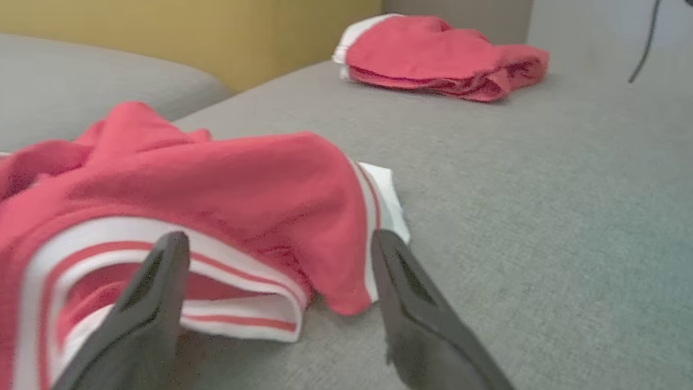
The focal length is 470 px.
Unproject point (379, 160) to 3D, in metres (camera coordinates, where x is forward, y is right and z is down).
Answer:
(0.303, 0.020, -0.022)

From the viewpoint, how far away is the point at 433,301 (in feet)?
0.294

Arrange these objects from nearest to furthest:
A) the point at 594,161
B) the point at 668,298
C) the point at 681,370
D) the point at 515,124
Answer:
1. the point at 681,370
2. the point at 668,298
3. the point at 594,161
4. the point at 515,124

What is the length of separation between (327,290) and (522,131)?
0.236m

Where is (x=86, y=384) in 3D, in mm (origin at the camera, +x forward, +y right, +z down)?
(59, -36, 27)

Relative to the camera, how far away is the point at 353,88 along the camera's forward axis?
0.447m

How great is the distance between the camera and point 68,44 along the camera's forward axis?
81.1cm

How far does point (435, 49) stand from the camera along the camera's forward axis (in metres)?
0.432

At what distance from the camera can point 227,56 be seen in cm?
69.7

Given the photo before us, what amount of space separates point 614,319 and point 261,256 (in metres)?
0.146

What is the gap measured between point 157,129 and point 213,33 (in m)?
0.557

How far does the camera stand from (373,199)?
0.625 feet

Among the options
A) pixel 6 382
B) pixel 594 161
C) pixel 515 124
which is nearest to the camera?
pixel 6 382

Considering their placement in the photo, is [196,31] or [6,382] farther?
[196,31]

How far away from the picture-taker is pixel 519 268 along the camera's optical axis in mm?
222

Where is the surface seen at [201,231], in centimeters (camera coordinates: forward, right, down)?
(16.0, -5.2, 1.3)

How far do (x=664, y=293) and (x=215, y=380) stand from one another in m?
0.196

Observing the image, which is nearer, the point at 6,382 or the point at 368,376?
the point at 6,382

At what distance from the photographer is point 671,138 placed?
361 millimetres

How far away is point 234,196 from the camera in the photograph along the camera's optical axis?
0.164 meters

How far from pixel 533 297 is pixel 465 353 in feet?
0.472

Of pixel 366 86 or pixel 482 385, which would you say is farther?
pixel 366 86

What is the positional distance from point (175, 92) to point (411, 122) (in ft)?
1.198
